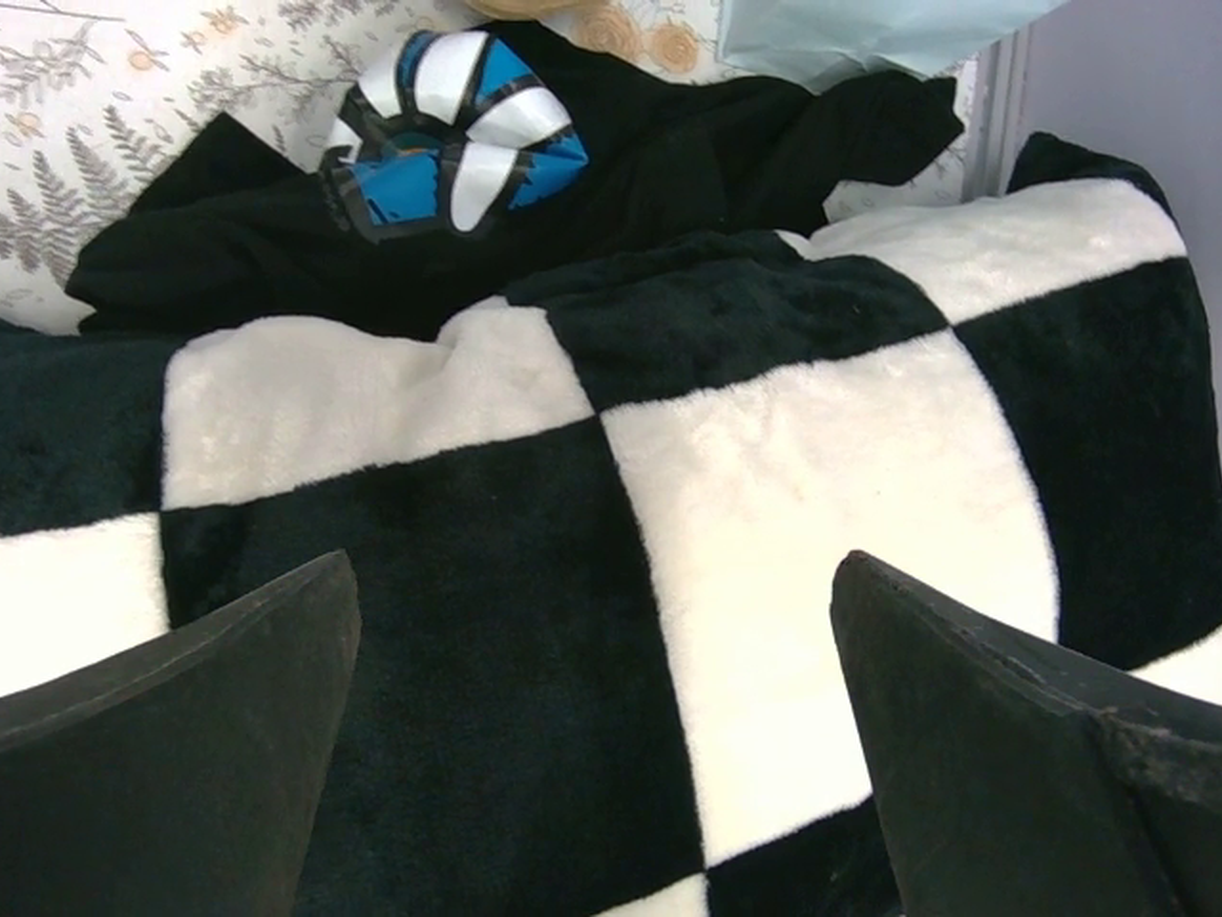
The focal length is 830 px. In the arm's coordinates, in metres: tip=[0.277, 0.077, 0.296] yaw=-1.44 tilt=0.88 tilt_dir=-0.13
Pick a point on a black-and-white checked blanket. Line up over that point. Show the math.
Black-and-white checked blanket: pixel (598, 476)
Going straight down, the gripper lands at: (487, 514)
Gap right in the picture ~ 0.037 m
Gap up in the picture ~ 0.010 m
Picture right, in the arm's axes = (cos(yaw), sin(yaw)) = (cos(-1.44), sin(-1.44)) = (0.130, -0.991)
Picture up, in the arm's axes = (-sin(yaw), cos(yaw)) = (0.991, 0.130)
Move = gap right * picture right + gap up * picture up = 0.037 * (0.130, -0.991) + 0.010 * (0.991, 0.130) = (0.015, -0.035) m
Goal = tip + move = (0.277, 0.077) + (0.015, -0.035) = (0.292, 0.042) m
Distance to move = sqrt(0.015**2 + (-0.035)**2) = 0.038 m
Lined up to begin with (within 0.02 m)? 0.038 >= 0.02, so no
